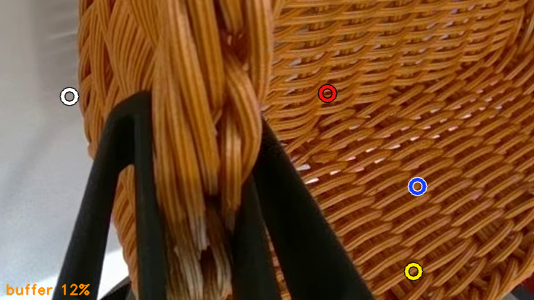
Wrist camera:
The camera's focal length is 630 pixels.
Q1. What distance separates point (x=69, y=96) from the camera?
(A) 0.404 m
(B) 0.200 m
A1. (B) 0.200 m

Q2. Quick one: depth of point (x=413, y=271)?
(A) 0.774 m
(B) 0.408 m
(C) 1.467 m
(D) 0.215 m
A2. (D) 0.215 m

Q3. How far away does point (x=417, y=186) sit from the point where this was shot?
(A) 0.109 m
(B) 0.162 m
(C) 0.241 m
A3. (C) 0.241 m

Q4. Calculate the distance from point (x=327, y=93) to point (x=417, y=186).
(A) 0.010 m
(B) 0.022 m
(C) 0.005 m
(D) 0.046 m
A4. (D) 0.046 m

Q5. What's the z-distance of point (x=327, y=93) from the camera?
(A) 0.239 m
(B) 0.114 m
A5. (A) 0.239 m

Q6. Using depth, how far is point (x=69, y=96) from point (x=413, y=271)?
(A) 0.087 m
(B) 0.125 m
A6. (B) 0.125 m

